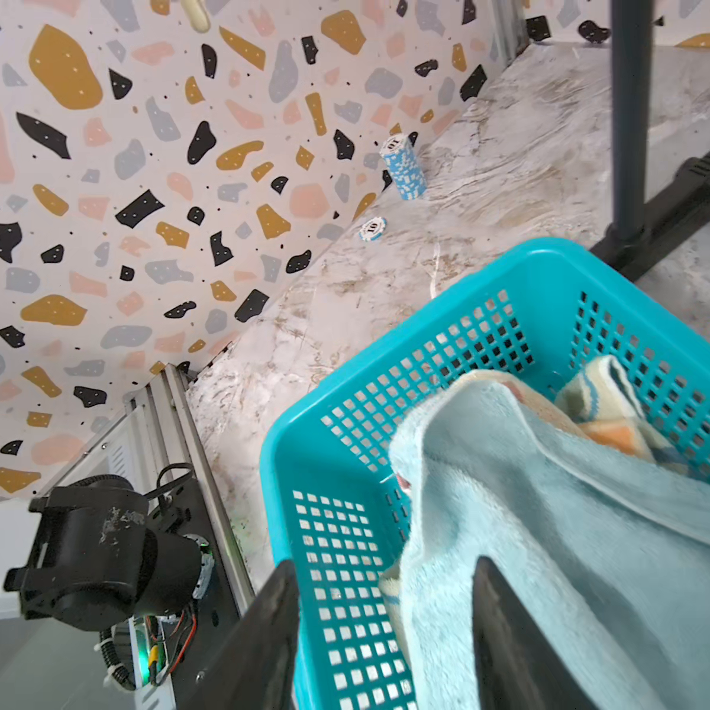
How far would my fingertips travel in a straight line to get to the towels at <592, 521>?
It's 13.3 cm.

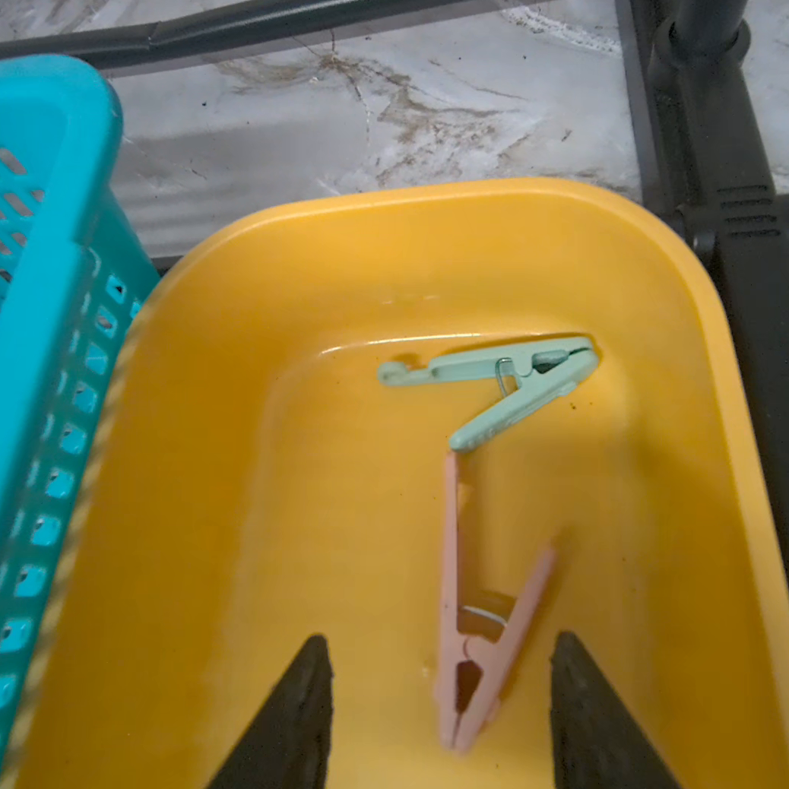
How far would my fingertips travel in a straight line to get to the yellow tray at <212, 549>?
It's 10.5 cm.

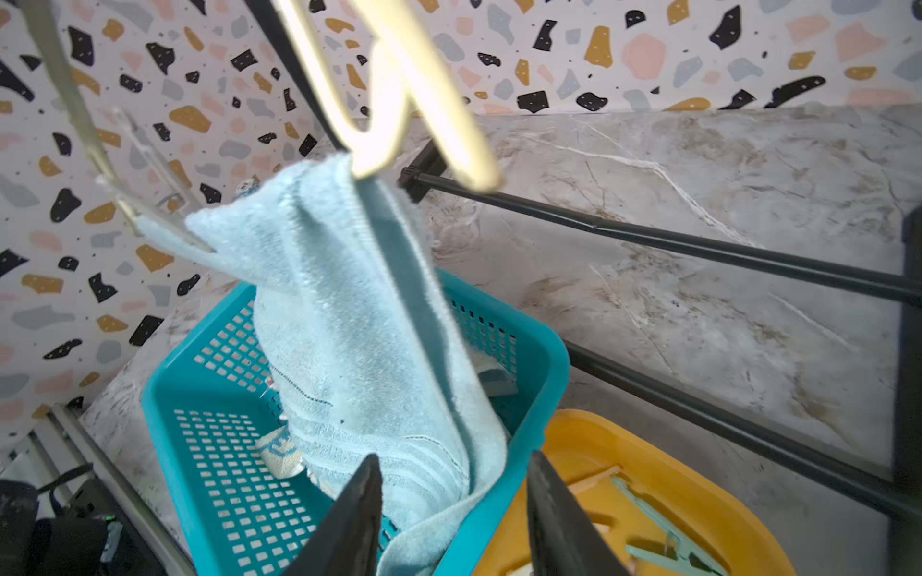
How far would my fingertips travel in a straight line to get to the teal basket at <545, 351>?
It's 14.7 cm.

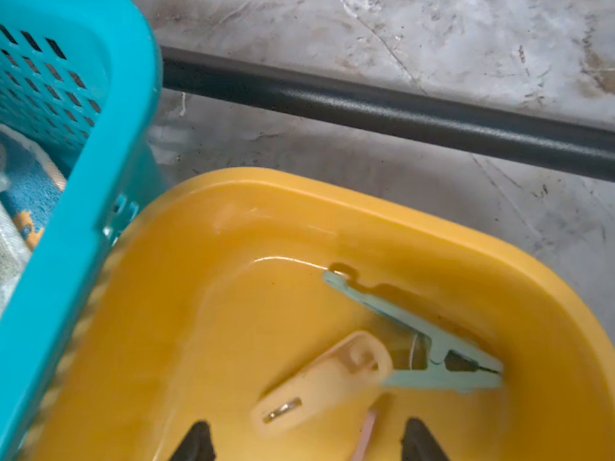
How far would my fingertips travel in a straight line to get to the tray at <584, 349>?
It's 8.5 cm.

